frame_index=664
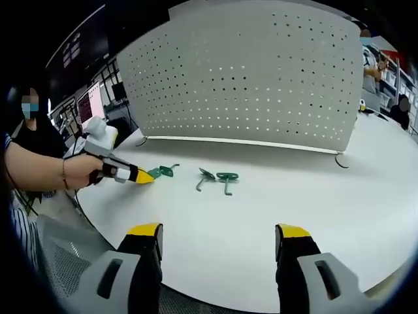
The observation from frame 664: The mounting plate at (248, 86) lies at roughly 27.1 cm from the camera.
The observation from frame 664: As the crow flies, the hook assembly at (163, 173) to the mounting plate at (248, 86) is 28.7 cm.
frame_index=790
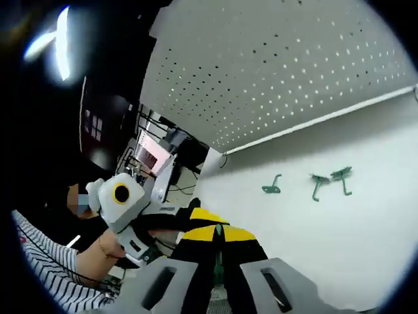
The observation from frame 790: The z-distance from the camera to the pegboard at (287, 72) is 18.5 cm.
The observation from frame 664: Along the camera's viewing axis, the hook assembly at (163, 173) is 32.3 cm out.
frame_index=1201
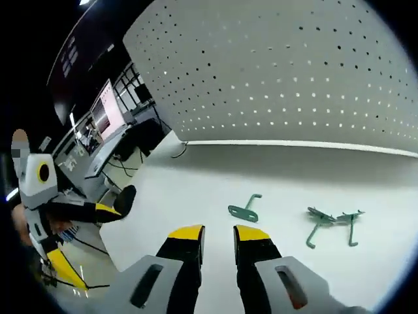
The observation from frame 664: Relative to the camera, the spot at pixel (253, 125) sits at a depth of 33.4 cm.
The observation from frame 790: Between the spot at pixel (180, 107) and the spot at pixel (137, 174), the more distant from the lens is the spot at pixel (137, 174).
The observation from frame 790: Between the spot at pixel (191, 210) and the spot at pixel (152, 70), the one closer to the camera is the spot at pixel (191, 210).
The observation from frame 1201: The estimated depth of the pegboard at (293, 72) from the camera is 14.2 cm.
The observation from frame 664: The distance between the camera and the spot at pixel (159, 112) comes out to 40.5 cm.
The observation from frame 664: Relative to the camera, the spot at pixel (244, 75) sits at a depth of 25.7 cm.
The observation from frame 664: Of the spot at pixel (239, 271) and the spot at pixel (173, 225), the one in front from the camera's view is the spot at pixel (239, 271).
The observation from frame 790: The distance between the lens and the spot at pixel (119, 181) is 14.5 cm.
